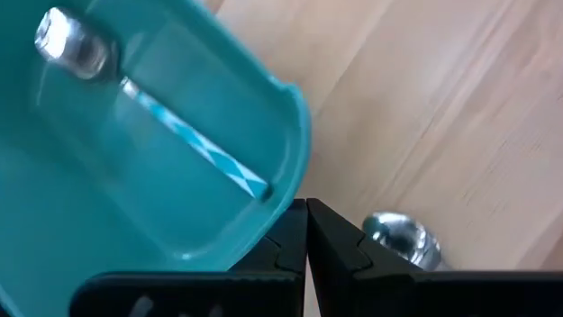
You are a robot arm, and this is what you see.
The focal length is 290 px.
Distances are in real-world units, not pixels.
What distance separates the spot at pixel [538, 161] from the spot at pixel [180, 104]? 20.0 cm.
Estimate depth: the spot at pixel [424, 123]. 15.9 cm.
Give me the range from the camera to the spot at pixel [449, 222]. 15.7 cm.
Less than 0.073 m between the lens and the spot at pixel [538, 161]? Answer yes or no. No.
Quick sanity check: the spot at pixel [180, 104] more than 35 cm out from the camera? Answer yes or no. No.
